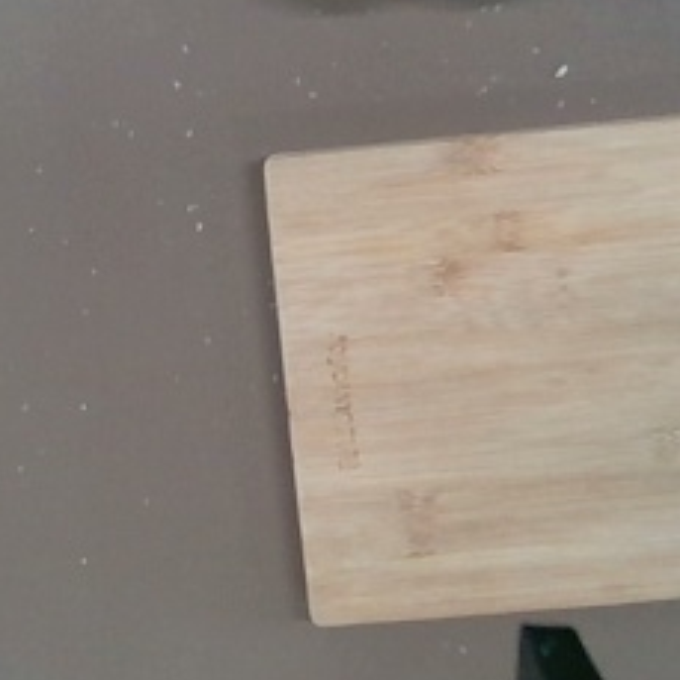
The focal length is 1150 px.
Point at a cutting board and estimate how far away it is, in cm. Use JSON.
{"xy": [538, 423], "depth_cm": 55.2}
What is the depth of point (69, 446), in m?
0.578
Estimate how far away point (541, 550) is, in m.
0.564
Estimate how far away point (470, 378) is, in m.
0.548
